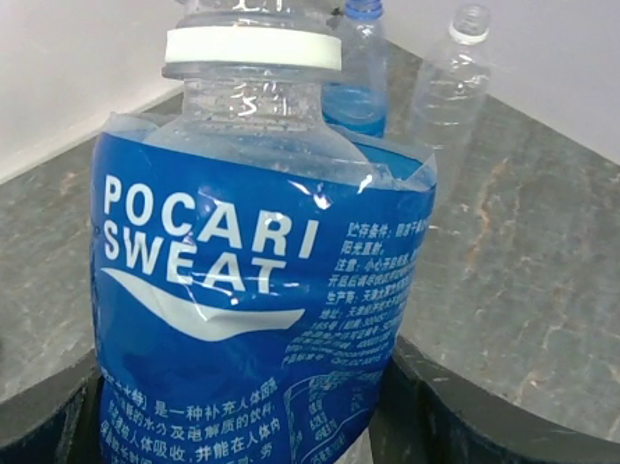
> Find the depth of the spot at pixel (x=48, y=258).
54.9 cm
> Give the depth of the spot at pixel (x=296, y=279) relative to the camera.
7.7 cm
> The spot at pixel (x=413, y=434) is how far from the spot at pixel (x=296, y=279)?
4.5 cm
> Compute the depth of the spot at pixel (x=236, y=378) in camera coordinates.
7.9 cm
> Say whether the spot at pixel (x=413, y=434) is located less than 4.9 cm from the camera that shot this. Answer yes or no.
no
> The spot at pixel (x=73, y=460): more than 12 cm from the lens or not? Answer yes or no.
no
